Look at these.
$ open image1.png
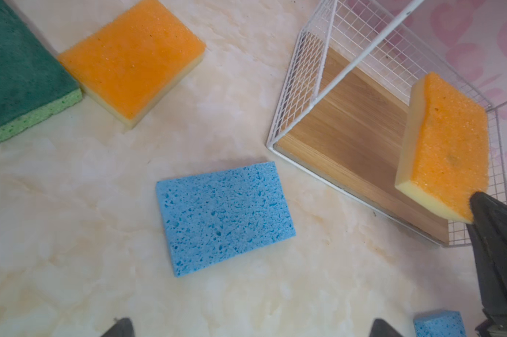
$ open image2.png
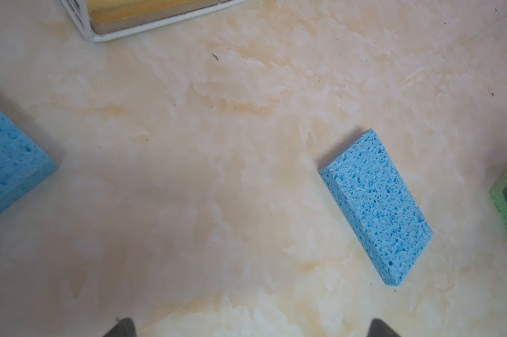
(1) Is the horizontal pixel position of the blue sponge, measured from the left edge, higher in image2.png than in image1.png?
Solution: Yes.
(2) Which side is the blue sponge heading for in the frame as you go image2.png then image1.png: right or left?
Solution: Left.
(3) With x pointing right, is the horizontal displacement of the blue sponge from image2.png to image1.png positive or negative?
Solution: Negative.
